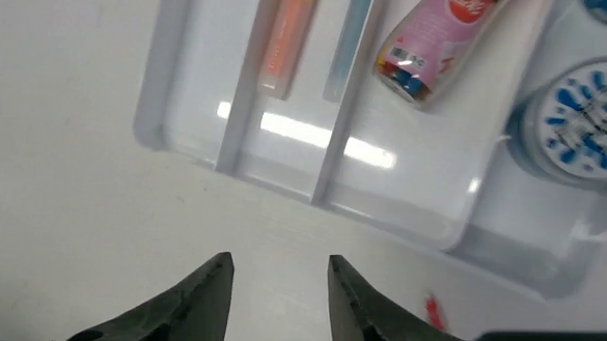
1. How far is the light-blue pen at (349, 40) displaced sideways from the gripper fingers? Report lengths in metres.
right 0.045
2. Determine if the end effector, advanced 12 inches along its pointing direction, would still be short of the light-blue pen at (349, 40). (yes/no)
no
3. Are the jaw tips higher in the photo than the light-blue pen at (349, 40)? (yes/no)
no
